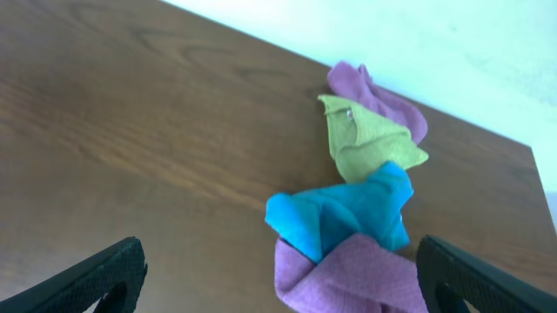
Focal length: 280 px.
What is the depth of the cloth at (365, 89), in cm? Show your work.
Physical span: about 20.7 cm
Edge pixels: (332, 68), (427, 127)
Apparent span = sqrt((427 - 332)^2 + (127 - 68)^2) = 112 px
Depth = focal length * physical span / apparent span = 280 * 20.7 / 112 = 51.8 cm
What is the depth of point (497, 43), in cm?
48.3
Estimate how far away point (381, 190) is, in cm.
42.1
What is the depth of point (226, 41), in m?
0.55
